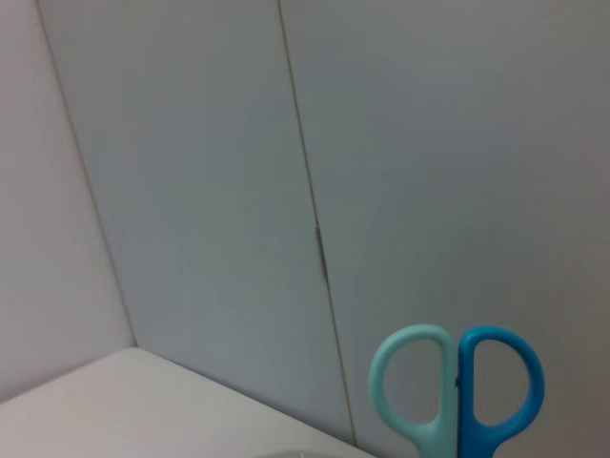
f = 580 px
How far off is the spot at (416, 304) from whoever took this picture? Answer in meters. 0.412
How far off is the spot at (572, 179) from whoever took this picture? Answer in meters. 0.307
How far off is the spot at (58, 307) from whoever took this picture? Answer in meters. 0.740
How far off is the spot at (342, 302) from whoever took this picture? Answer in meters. 0.467
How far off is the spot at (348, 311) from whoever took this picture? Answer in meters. 0.466
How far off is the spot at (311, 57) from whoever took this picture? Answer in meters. 0.406
